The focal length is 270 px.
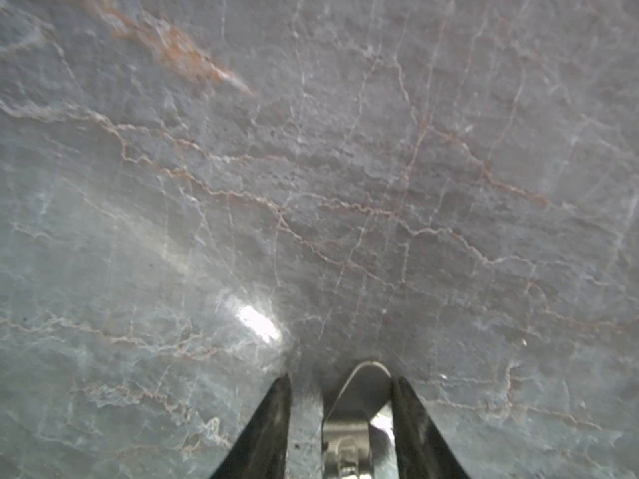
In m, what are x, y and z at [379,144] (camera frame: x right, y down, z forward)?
(0.020, -0.029, 0.085)

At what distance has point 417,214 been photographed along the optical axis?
87mm

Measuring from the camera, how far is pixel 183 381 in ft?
0.341

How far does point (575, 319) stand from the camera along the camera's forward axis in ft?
0.284

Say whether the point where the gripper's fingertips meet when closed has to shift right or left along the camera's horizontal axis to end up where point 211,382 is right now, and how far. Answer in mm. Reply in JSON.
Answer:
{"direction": "left", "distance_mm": 46}

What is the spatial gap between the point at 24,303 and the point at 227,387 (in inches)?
3.09

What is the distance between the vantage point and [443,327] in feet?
0.300

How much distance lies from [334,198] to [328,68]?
0.038 meters

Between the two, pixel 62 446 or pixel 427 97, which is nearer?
pixel 427 97

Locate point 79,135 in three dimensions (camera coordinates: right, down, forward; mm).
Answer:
(-79, -32, 94)

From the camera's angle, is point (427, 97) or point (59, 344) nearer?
point (427, 97)

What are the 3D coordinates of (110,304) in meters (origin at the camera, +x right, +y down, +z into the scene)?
(-0.074, 0.022, 0.102)

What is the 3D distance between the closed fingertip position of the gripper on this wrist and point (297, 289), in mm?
36

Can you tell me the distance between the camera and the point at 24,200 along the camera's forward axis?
3.93 inches

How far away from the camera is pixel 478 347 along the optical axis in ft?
0.299

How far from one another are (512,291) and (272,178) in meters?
0.090

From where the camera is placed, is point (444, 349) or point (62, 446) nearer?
point (444, 349)

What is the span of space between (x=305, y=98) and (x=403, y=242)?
0.178 feet

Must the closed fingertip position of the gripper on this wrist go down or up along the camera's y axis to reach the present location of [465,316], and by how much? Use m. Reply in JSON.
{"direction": "up", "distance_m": 0.025}

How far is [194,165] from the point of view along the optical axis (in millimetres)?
92

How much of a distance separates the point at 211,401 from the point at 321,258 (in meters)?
0.066

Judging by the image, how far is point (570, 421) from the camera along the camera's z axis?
0.302ft

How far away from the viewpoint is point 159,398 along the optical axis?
0.106 m

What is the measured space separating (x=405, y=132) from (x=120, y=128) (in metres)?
0.093

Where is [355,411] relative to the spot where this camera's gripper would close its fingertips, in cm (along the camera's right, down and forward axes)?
(0.7, 0.9, 0.3)
